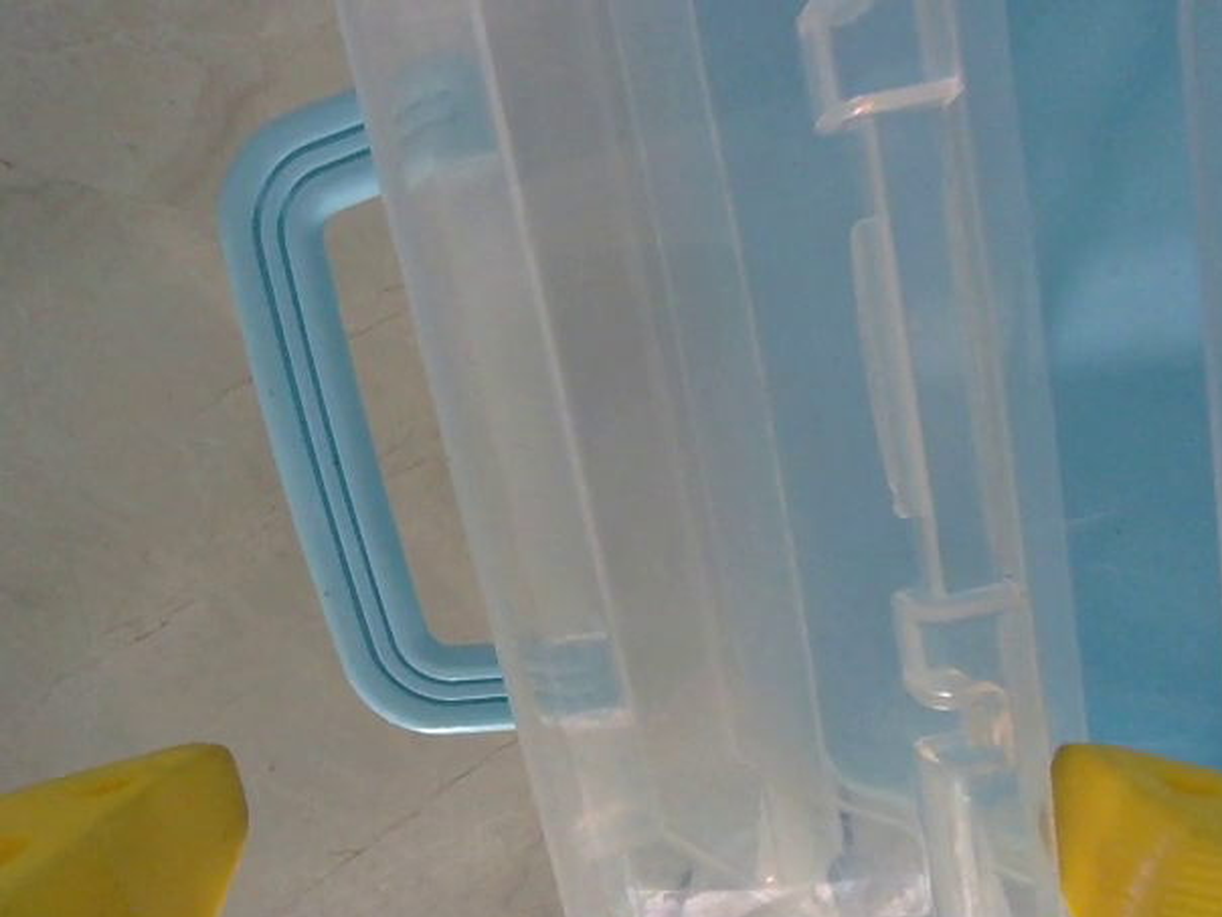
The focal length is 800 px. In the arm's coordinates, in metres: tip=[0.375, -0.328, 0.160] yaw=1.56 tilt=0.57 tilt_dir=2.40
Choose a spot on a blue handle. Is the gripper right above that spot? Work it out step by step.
Blue handle: at (304, 171)
Going straight down, the gripper lands at: (496, 648)
Gap right in the image ≈ -0.034 m
Gap up in the image ≈ 0.091 m
Image right, in the arm's axes = (cos(yaw), sin(yaw)) = (cos(1.56), sin(1.56)) = (0.011, 1.000)
Image up, in the arm's axes = (-sin(yaw), cos(yaw)) = (-1.000, 0.011)
Move = gap right × image right + gap up × image up = -0.034 × (0.011, 1.000) + 0.091 × (-1.000, 0.011) = (-0.091, -0.033) m
Target = tip + move = (0.375, -0.328) + (-0.091, -0.033) = (0.284, -0.361) m
Length of the move = √((-0.091)² + (-0.033)²) = 0.097 m
Lined up (within 0.02 m)? 0.097 ≥ 0.02, so no
